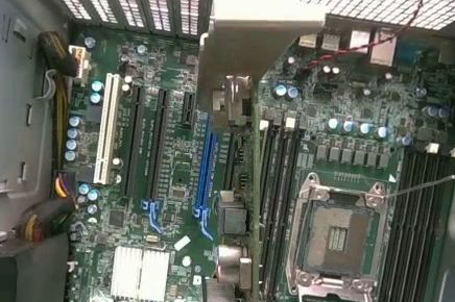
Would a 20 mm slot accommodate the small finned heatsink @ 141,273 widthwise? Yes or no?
no
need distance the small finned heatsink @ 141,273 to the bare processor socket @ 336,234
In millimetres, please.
163 mm
